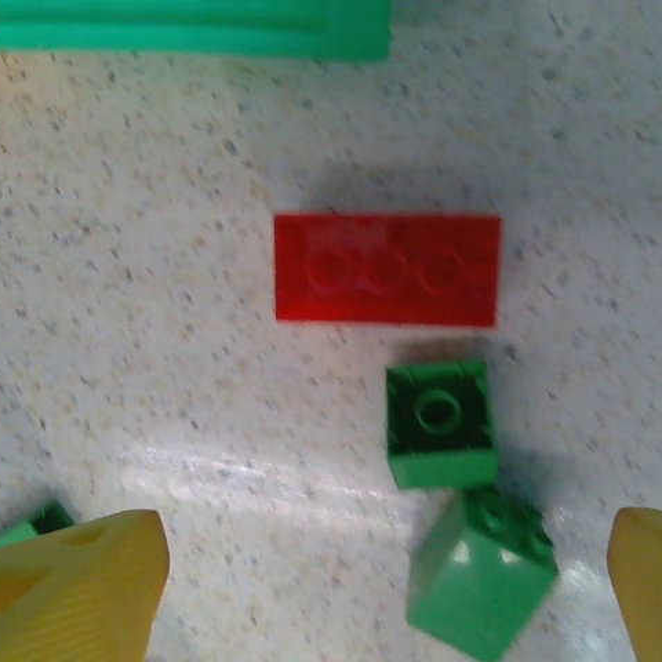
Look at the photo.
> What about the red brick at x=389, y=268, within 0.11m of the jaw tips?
yes
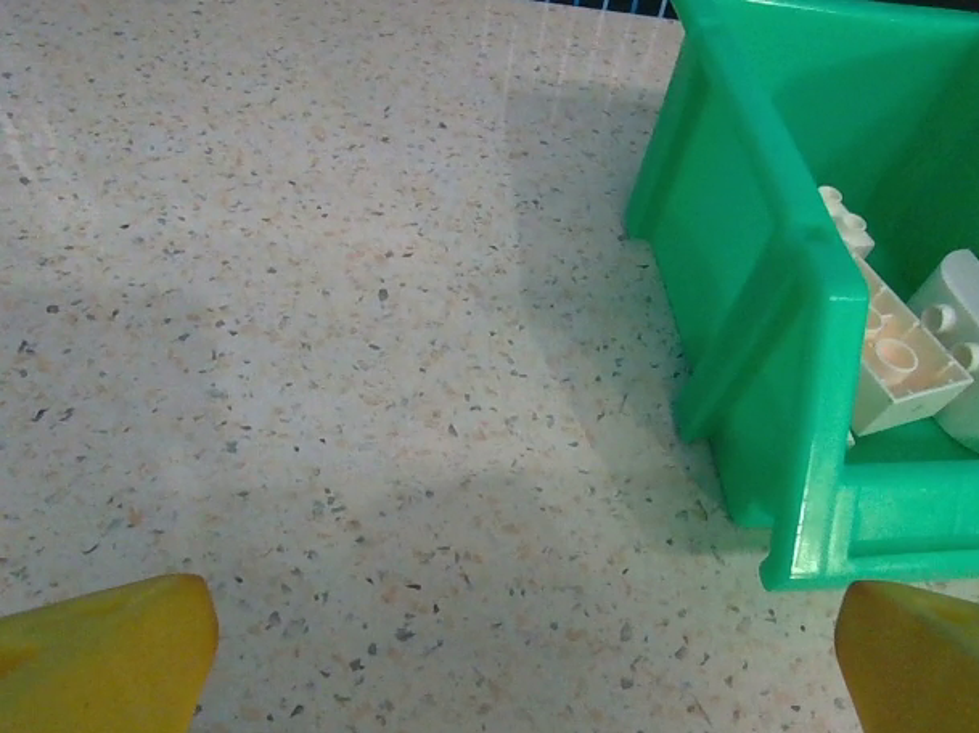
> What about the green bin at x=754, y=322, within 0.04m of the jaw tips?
no
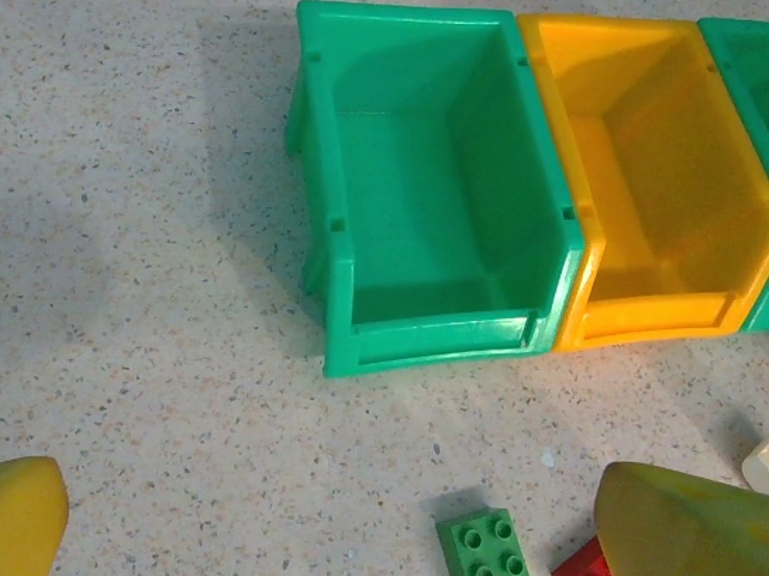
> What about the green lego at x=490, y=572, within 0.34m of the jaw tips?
yes
